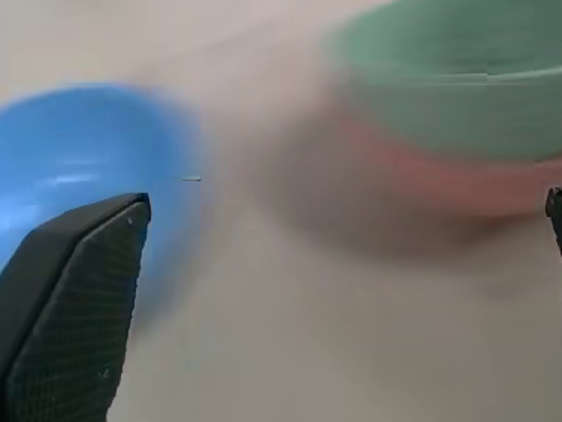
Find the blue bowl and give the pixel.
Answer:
(14, 187)

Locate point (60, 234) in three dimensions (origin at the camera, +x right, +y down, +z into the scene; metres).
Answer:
(-0.028, 0.003, 0.076)

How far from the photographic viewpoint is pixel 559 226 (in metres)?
0.099

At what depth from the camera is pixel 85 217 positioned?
0.272ft

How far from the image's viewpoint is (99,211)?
87mm

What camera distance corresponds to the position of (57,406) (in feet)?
0.219

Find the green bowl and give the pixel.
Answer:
(491, 60)

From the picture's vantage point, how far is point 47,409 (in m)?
0.064

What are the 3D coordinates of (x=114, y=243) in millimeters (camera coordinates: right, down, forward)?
(-24, 4, 85)

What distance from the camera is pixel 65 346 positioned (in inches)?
2.67

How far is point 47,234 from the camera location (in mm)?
78

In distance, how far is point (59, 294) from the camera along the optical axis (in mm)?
67
